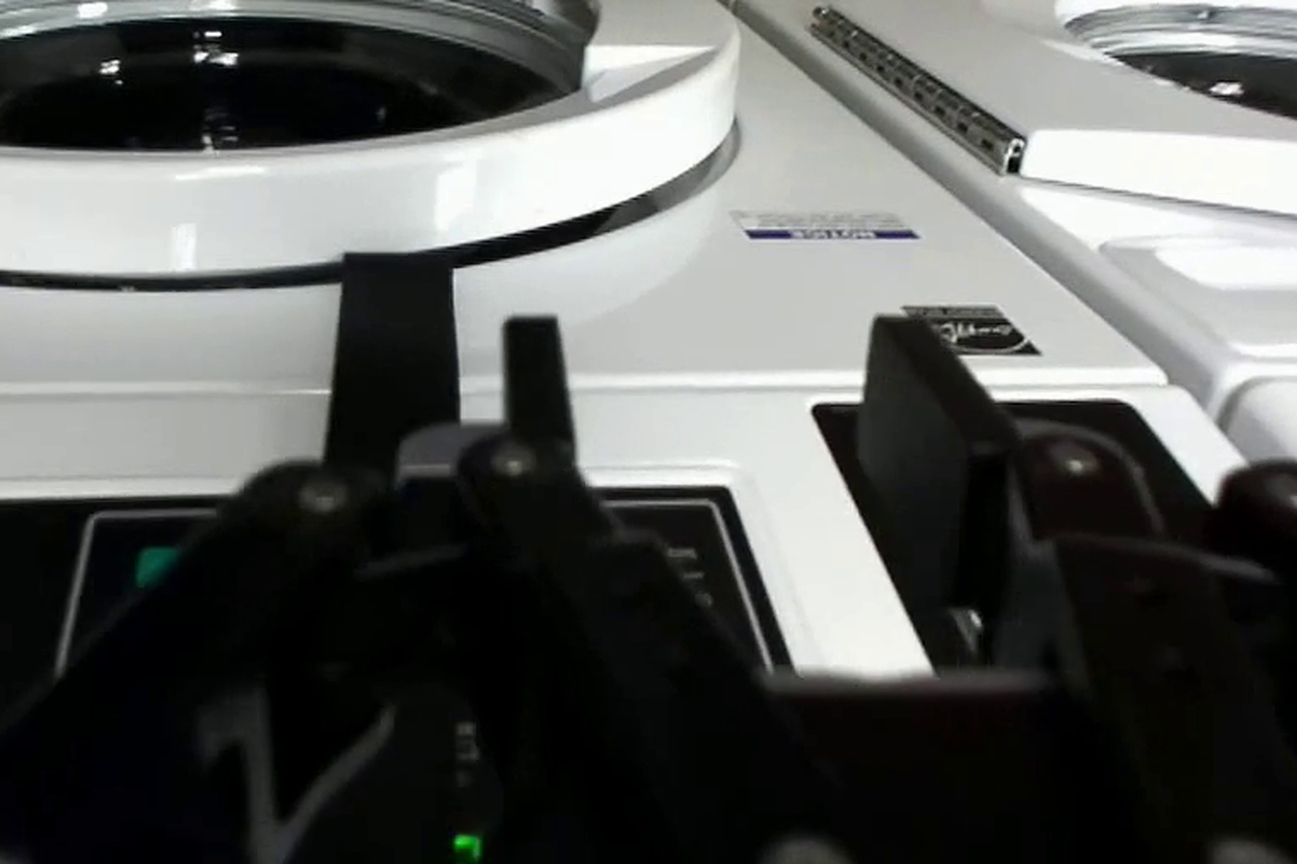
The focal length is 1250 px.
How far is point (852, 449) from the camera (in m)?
0.366
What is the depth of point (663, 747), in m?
0.079
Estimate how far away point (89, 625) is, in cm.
29.3
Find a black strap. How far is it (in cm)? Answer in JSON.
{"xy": [396, 354], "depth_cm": 38.2}
